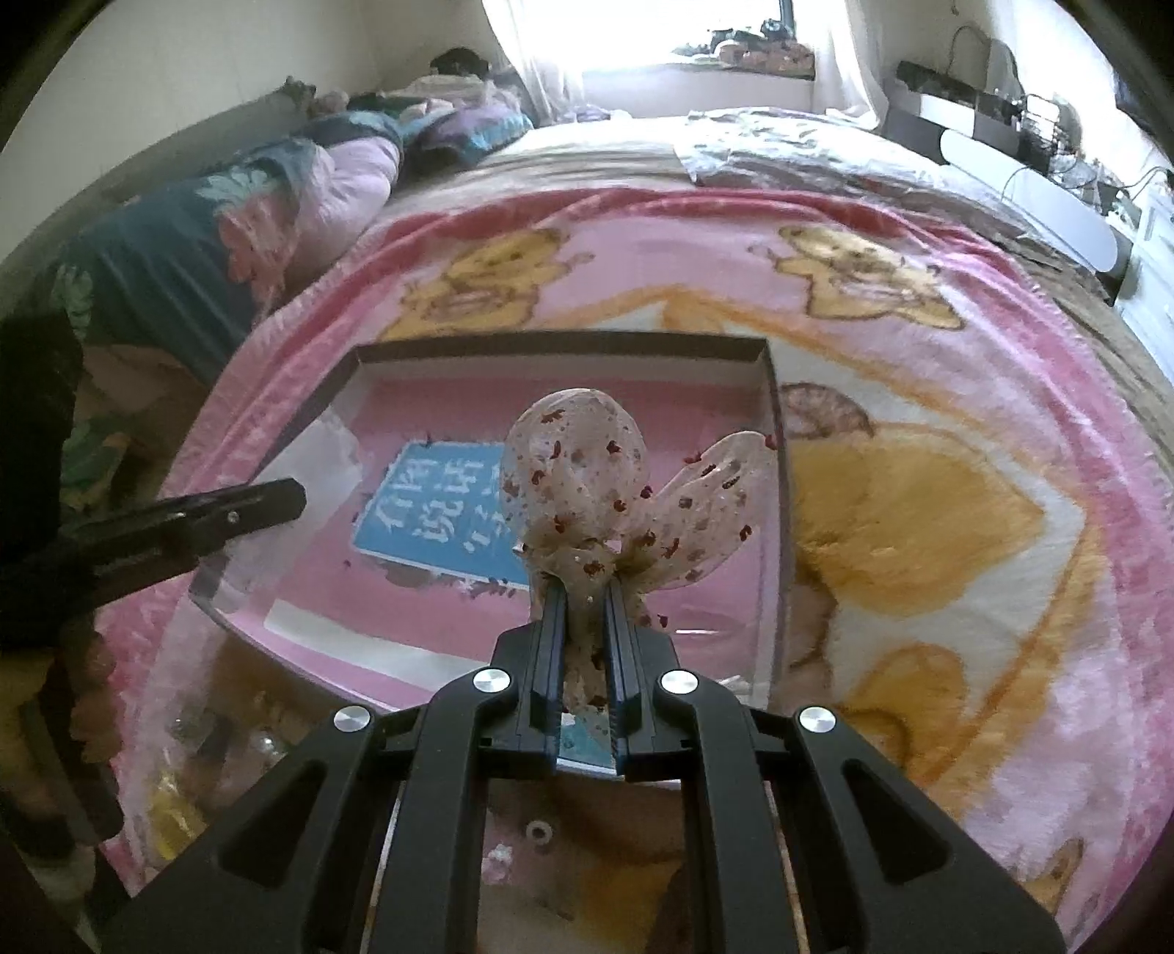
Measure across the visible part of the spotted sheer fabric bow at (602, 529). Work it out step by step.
Real span ≈ 6.6 cm
Edge pixels: (503, 456), (679, 585)
Span in the image = sqrt((679 - 503)^2 + (585 - 456)^2) = 218 px
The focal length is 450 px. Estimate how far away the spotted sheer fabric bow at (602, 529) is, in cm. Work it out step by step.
Distance from the camera = focal length * real span / span in the image = 450 * 6.6 / 218 = 13.6 cm
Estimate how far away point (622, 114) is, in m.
1.737
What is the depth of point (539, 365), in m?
0.284
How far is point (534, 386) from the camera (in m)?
0.287
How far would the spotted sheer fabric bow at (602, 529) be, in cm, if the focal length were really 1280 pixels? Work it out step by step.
Distance from the camera = focal length * real span / span in the image = 1280 * 6.6 / 218 = 38.8 cm
